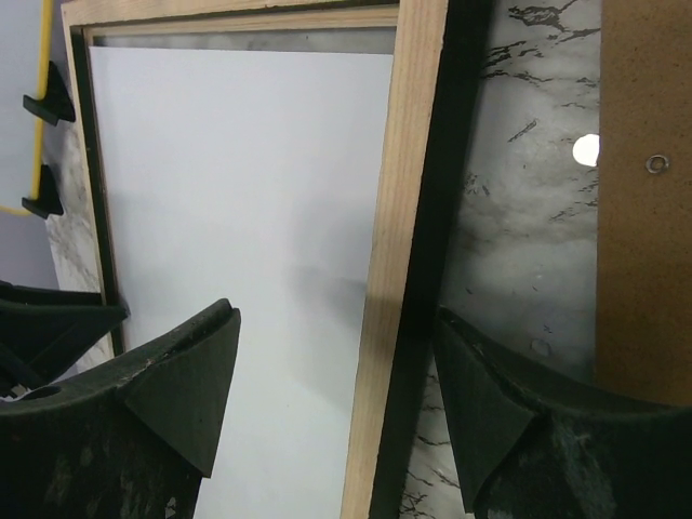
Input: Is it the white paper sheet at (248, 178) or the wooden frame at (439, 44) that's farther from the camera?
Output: The white paper sheet, by depth.
